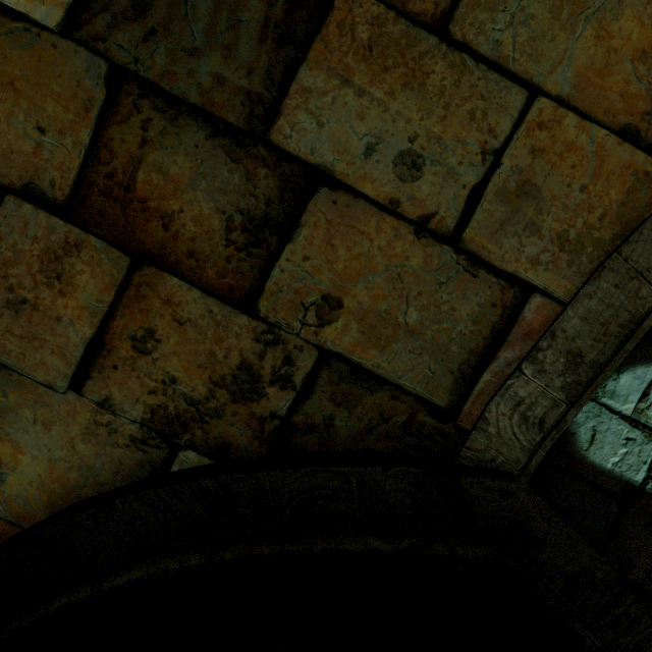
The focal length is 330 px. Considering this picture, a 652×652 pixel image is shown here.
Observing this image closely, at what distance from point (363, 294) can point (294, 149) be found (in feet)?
2.18

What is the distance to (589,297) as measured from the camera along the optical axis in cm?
140

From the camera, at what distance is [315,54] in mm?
1311

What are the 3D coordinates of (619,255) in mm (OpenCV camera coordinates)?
(1249, -301, 1386)

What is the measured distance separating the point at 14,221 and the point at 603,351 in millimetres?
2569

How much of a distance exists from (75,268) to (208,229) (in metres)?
0.59

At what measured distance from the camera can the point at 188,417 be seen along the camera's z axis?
1.45m

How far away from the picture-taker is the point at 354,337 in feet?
4.67

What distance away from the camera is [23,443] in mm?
1449

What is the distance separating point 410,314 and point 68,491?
1726 millimetres

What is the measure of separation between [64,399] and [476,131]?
210 centimetres

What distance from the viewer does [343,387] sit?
56.9 inches

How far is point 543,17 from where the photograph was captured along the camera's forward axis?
1.31 meters

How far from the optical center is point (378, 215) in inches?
54.2

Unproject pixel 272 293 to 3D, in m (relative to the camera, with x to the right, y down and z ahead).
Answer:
(-0.23, -0.14, 1.40)

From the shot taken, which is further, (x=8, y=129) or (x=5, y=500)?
(x=5, y=500)

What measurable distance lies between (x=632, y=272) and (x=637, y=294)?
10 cm

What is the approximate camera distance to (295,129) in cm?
134

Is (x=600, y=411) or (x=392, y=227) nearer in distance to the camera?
(x=392, y=227)

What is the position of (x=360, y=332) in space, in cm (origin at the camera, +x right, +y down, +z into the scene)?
(15, 3, 142)

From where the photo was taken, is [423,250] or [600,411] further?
[600,411]
